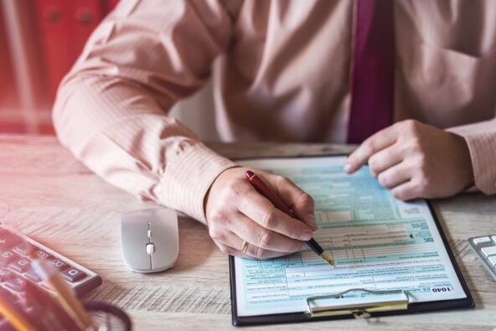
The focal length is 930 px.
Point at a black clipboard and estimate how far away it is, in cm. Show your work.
Location: (360, 310)
Edge pixels: (233, 308), (466, 285)
Size in the image = sqrt((466 - 233)**2 + (308 - 285)**2) = 234 px
Actual size ~ 21.7 cm
Depth = focal length * actual size / size in the image = 930 * 21.7 / 234 = 86.2 cm
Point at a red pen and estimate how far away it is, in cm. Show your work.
Location: (285, 209)
Edge pixels: (247, 171), (334, 266)
Size in the image = sqrt((334 - 247)**2 + (266 - 171)**2) = 129 px
Actual size ~ 13.0 cm
Depth = focal length * actual size / size in the image = 930 * 13.0 / 129 = 93.7 cm
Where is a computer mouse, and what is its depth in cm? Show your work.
Location: (150, 240)
Edge pixels: (146, 272), (153, 209)
Size in the image = sqrt((153 - 146)**2 + (272 - 209)**2) = 63 px
Actual size ~ 6.5 cm
Depth = focal length * actual size / size in the image = 930 * 6.5 / 63 = 96.0 cm
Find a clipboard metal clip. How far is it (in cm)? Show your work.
Location: (357, 302)
Edge pixels: (306, 307), (408, 299)
Size in the image = sqrt((408 - 306)**2 + (307 - 299)**2) = 102 px
Actual size ~ 9.6 cm
Depth = focal length * actual size / size in the image = 930 * 9.6 / 102 = 87.5 cm
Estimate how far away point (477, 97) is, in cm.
132.8
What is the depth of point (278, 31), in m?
1.241
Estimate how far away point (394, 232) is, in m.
0.987
